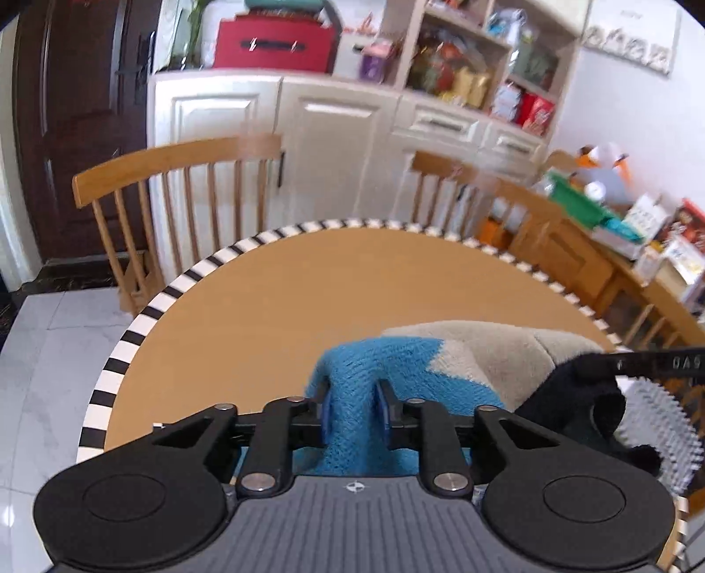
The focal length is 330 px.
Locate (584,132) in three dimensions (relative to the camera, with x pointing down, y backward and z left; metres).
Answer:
(-0.790, -1.082, -1.042)

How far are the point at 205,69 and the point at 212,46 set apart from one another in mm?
93

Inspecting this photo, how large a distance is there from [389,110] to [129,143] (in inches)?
49.19

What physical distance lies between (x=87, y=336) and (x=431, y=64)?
74.40 inches

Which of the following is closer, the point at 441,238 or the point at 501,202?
the point at 441,238

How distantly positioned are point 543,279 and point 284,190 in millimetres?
965

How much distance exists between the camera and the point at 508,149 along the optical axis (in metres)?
1.348

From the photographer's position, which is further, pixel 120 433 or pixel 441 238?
pixel 441 238

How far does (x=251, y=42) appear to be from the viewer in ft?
2.717

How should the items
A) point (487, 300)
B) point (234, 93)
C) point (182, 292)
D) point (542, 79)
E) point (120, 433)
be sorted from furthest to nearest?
point (542, 79) → point (234, 93) → point (487, 300) → point (182, 292) → point (120, 433)

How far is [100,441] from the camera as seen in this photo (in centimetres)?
24.1

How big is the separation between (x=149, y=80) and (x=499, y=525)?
1.291 metres

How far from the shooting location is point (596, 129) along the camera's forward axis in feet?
3.329

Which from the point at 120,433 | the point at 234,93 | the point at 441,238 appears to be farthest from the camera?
the point at 234,93

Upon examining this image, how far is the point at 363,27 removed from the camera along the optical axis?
103.1 centimetres

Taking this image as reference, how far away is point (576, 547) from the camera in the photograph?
0.115 ft

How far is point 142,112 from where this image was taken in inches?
44.64

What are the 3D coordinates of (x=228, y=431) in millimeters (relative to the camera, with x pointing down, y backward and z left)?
(35, -82, 35)

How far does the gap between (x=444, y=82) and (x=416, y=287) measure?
113.9cm

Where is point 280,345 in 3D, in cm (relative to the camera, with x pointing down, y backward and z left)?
(4.6, -38.7, 8.9)

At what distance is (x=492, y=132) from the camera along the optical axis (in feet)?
4.173

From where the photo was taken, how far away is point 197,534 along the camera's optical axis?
42mm

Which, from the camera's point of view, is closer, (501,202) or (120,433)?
(120,433)
